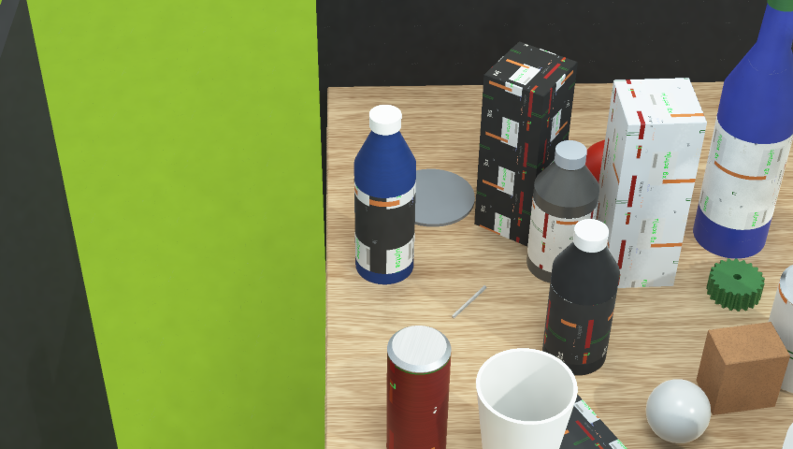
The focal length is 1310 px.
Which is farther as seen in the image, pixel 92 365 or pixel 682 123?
pixel 92 365

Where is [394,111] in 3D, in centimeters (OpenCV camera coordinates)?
(-0.2, -10.5, 122.9)

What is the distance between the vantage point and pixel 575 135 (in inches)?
59.85

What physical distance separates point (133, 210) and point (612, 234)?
4.970 ft

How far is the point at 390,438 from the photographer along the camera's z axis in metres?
1.142

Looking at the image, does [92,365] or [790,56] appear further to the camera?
[92,365]

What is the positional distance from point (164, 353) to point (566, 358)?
4.045ft

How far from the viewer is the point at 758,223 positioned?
133.6cm

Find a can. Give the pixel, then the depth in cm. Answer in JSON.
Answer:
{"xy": [417, 388], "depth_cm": 107.9}

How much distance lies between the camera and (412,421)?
110.7cm

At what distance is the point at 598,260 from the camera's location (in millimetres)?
1163

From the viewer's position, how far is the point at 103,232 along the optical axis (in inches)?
100.63

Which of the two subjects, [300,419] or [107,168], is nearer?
[300,419]

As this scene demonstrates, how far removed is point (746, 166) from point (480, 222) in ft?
0.922

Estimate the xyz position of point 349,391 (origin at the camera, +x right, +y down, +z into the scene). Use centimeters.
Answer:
(-4.4, 15.5, 122.2)

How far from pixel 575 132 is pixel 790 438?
23.03 inches

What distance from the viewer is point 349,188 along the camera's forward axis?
1444mm

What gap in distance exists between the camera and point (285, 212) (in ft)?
8.546
